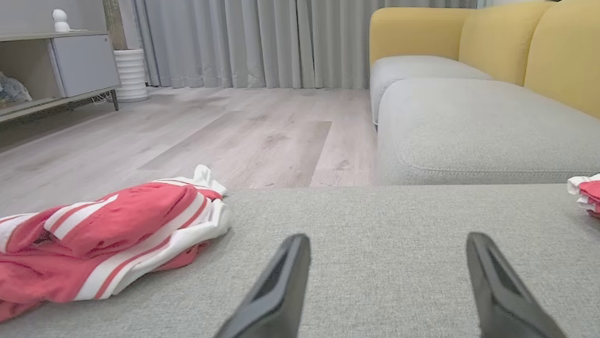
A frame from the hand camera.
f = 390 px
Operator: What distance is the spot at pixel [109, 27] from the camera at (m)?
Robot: 3.29 metres
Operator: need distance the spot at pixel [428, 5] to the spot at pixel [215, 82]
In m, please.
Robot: 2.05 metres
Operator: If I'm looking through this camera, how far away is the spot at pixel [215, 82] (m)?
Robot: 3.98 metres
